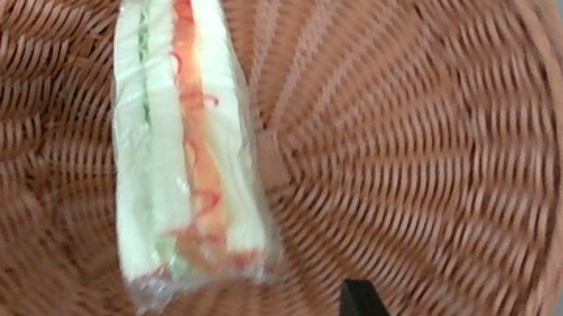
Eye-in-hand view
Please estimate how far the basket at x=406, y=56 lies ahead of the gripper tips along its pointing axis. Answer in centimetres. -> Around 14.5cm
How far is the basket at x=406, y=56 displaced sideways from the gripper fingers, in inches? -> Right by 4.3in
